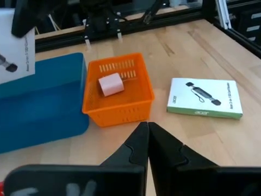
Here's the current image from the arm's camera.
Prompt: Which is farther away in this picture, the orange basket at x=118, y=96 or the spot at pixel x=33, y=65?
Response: the orange basket at x=118, y=96

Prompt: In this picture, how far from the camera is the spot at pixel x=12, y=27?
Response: 0.221 m

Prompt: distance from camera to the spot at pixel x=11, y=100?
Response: 0.414 m

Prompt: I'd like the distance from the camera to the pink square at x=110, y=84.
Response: 0.355 m

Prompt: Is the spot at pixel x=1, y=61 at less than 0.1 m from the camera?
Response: nope

